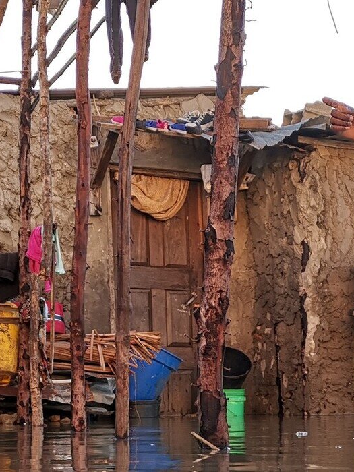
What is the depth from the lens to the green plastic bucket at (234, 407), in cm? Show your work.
Opposite edges: (233, 388), (238, 430)
Real size across the line of sight ~ 38.3 cm
Size in pixels = sqrt((238 - 233)**2 + (430 - 388)**2) = 42 px
Focal length ~ 1190 px
Distance from the camera = focal length * real size / size in pixels = 1190 * 38.3 / 42 = 1085.2 cm
